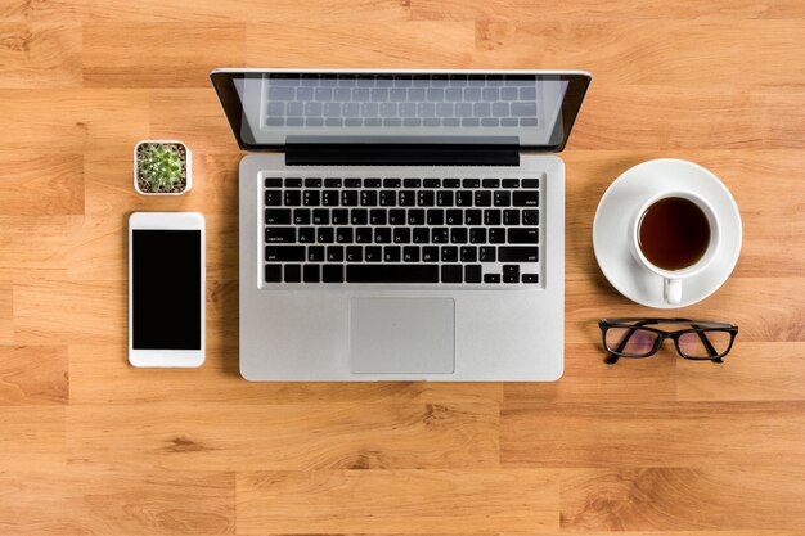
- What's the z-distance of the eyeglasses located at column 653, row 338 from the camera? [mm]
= 871
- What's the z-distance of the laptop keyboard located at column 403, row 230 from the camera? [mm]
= 841
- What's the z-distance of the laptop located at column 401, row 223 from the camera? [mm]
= 841
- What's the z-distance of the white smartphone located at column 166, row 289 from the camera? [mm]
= 859
